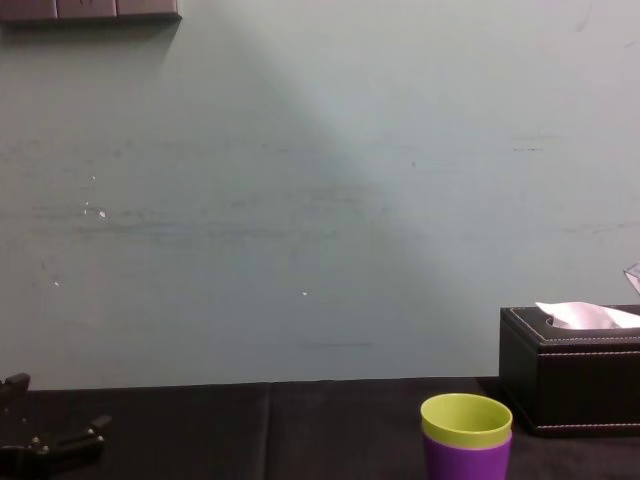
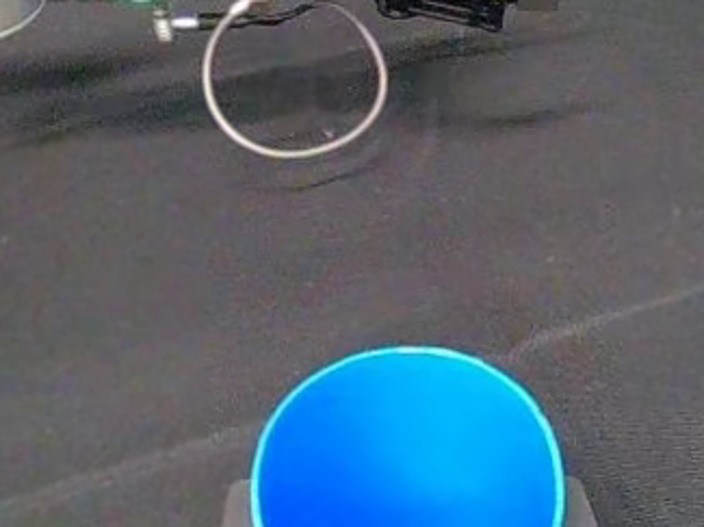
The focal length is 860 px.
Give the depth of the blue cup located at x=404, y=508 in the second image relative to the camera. around 198mm
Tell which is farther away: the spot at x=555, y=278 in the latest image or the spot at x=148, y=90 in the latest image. the spot at x=148, y=90 in the latest image
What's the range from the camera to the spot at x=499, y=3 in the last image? around 346mm
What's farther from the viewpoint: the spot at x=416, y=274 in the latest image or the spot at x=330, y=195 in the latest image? the spot at x=330, y=195 in the latest image
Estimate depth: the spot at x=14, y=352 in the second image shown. around 331mm
